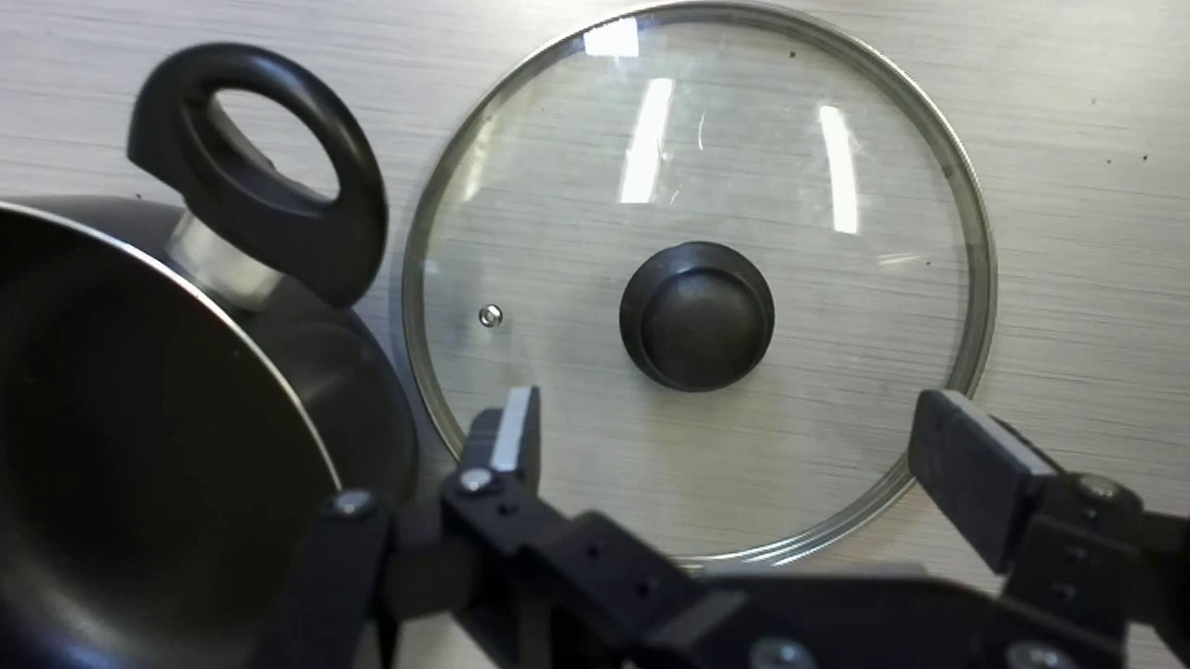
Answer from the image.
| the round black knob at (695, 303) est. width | 5.5 centimeters |
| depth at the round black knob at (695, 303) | 23.5 centimeters |
